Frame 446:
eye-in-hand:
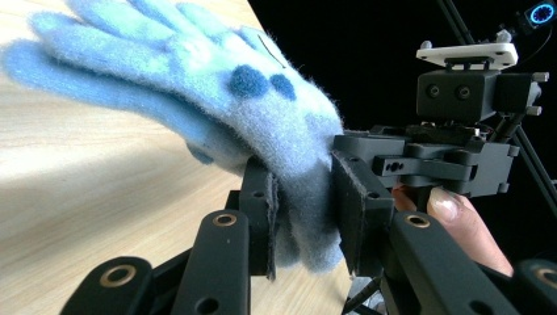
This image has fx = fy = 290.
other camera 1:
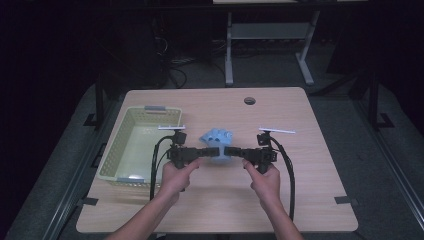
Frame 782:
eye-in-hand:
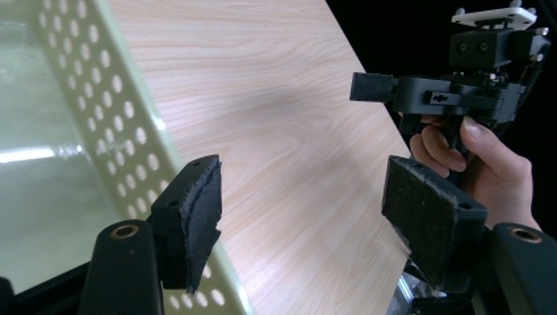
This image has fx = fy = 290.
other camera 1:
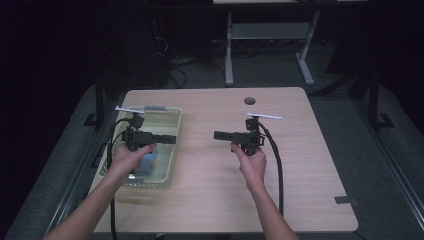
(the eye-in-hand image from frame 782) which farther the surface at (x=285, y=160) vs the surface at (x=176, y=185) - the surface at (x=285, y=160)
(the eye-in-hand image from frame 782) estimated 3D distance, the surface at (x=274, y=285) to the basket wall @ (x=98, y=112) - 19.1 centimeters
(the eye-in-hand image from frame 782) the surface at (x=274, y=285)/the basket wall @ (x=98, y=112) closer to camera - the basket wall @ (x=98, y=112)
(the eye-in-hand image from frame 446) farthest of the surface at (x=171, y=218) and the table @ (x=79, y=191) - the surface at (x=171, y=218)
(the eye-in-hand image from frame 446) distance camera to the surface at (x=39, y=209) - 15.0 centimeters
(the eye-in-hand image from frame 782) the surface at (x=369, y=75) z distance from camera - 23.7 centimeters
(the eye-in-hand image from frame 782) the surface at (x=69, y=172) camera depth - 17.7 centimeters
